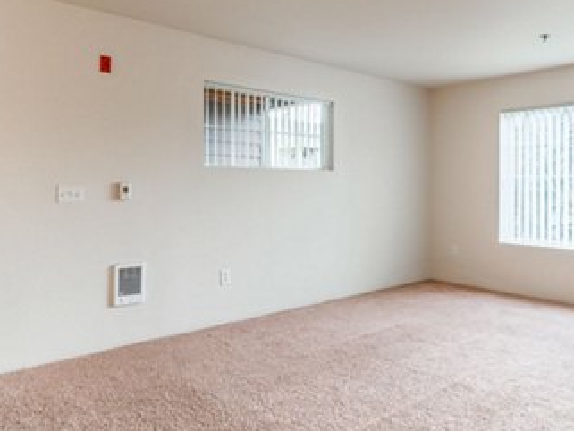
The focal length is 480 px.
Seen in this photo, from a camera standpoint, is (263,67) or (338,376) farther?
(263,67)

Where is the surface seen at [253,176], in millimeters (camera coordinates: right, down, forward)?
(-300, -379, 4501)

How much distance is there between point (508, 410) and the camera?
2626mm

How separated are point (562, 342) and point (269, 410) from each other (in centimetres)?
244

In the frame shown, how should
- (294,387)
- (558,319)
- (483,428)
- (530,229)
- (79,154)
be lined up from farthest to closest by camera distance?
(530,229), (558,319), (79,154), (294,387), (483,428)

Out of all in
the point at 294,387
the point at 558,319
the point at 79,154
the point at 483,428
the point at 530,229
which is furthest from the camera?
the point at 530,229

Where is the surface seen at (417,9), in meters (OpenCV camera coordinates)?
(0.94, -1.48, 3.29)

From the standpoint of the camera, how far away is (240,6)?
3.36m

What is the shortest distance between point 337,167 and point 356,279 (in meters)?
1.29

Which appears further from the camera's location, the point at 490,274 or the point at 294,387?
the point at 490,274

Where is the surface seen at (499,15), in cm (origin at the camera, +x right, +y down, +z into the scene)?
(157, -148, 333)

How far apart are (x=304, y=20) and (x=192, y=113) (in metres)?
1.22

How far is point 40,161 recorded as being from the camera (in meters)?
3.41

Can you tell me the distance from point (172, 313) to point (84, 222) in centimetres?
102

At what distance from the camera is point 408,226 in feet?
19.6

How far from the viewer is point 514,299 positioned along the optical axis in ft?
16.6

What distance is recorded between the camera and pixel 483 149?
18.1 ft

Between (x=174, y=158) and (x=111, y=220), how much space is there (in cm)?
69

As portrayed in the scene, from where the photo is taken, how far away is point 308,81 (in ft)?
15.9

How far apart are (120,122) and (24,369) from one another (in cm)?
179

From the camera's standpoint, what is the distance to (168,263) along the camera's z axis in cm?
404

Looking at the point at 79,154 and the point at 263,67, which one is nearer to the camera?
the point at 79,154

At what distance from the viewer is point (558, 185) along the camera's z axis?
499 cm
